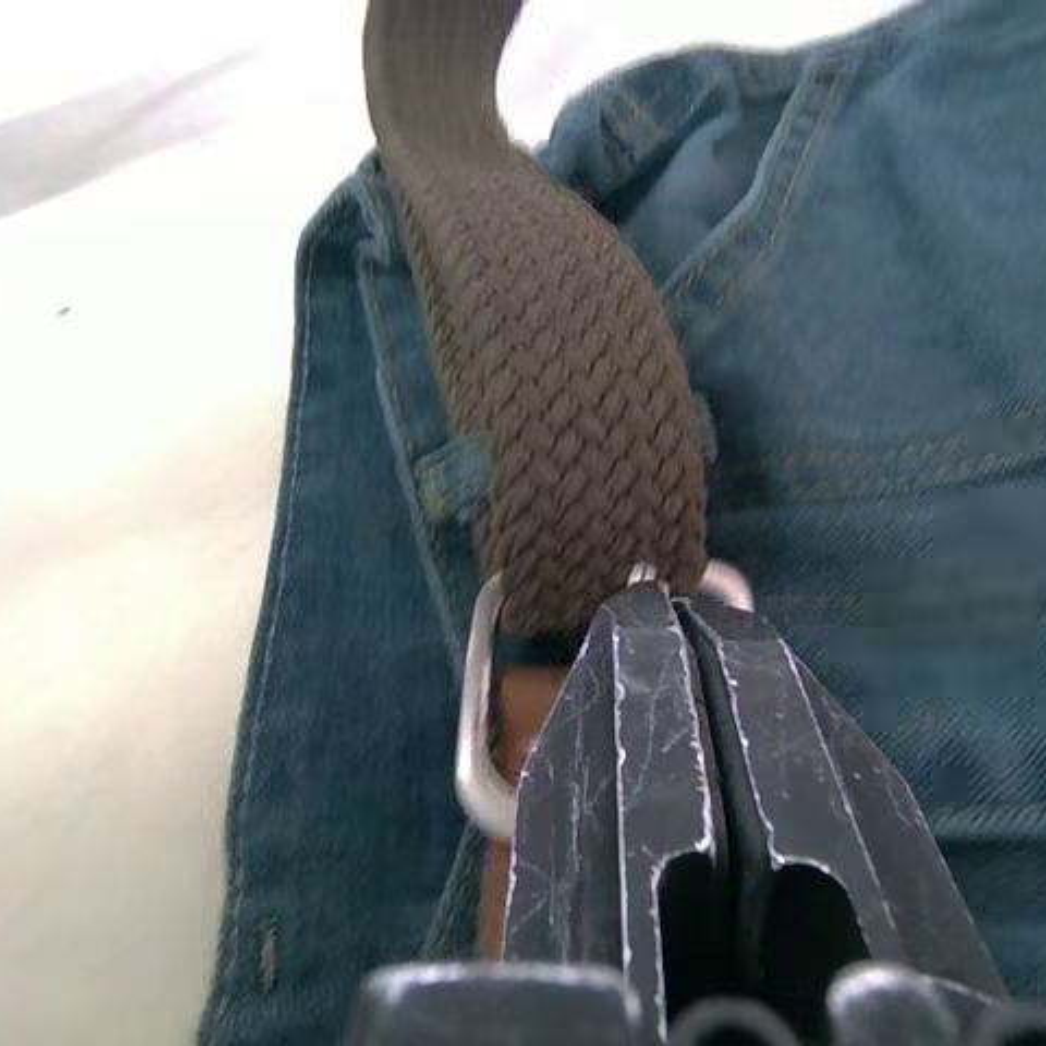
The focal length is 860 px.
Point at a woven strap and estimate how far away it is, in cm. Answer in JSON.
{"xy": [552, 391], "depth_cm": 11.2}
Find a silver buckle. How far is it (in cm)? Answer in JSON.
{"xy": [480, 731], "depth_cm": 10.5}
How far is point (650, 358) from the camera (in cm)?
11.5
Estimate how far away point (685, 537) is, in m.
0.109
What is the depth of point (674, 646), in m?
0.075
